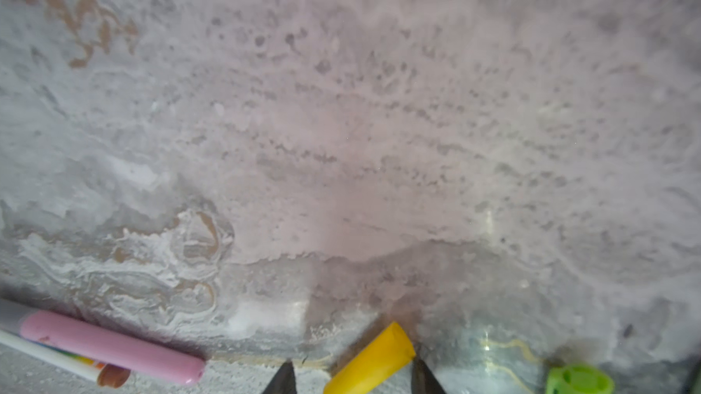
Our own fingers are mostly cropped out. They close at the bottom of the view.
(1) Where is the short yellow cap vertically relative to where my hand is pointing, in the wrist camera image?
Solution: 0.6 cm up
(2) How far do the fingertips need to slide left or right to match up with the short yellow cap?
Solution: 0.7 cm right
